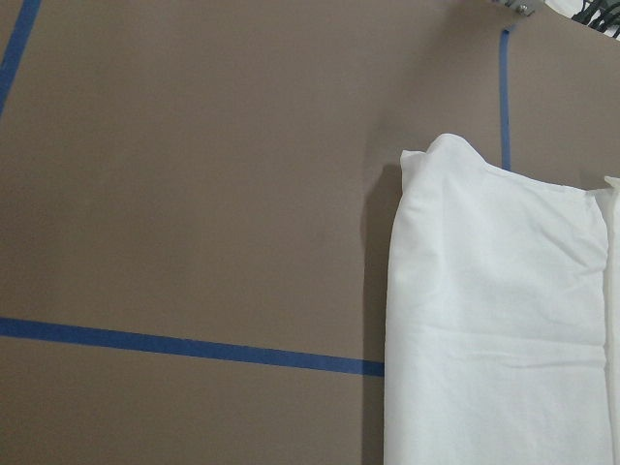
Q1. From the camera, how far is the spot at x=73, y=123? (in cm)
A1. 29.1 centimeters

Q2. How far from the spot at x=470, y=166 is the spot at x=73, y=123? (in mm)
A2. 292 millimeters

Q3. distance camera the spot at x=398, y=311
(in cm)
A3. 31.6 centimeters

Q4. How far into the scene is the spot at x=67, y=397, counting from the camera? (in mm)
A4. 252 millimeters

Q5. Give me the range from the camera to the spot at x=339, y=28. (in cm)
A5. 38.5 centimeters

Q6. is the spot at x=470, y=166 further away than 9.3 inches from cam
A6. yes

